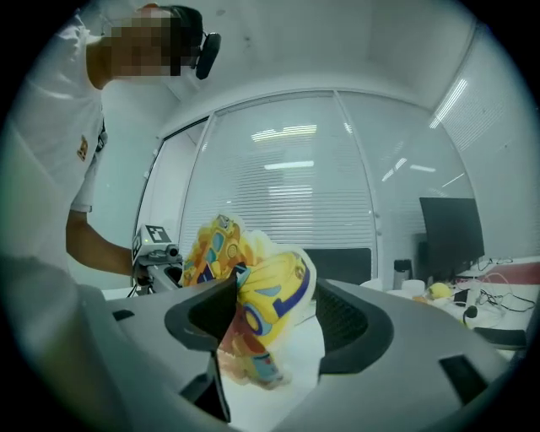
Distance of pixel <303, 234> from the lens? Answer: 63.3 centimeters
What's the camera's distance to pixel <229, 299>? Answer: 9.2 centimeters
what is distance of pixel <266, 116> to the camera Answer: 92.8 centimeters
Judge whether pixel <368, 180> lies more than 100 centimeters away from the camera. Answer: no
